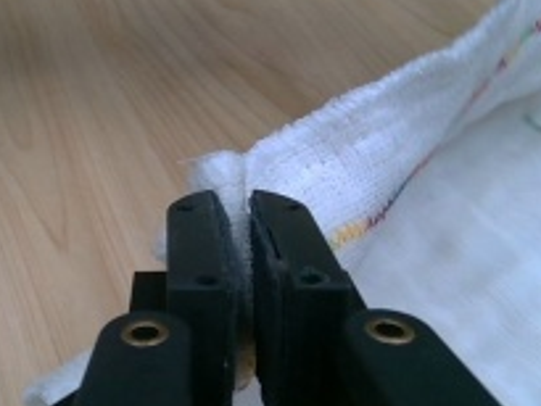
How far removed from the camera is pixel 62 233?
20.0 cm

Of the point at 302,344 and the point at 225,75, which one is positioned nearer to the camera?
the point at 302,344

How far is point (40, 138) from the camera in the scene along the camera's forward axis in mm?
222

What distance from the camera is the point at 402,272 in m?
0.22

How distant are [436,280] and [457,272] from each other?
1.0 cm

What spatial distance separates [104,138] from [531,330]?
0.18 meters

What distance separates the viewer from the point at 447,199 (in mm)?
252

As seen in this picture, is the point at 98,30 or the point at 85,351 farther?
the point at 98,30

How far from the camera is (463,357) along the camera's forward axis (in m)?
0.21

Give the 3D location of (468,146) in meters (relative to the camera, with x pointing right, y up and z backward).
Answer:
(0.087, 0.025, -0.272)

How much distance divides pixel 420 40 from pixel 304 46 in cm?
6.5

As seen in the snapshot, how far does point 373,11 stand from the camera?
318mm

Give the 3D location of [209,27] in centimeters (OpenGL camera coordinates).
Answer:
(-3.1, 8.7, -28.3)

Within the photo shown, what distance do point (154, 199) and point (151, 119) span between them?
0.04m

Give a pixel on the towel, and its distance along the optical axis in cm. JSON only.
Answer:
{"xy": [473, 209], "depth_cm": 25.1}

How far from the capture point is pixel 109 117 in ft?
0.77

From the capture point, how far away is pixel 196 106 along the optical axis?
250 millimetres

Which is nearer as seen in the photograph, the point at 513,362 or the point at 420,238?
the point at 513,362
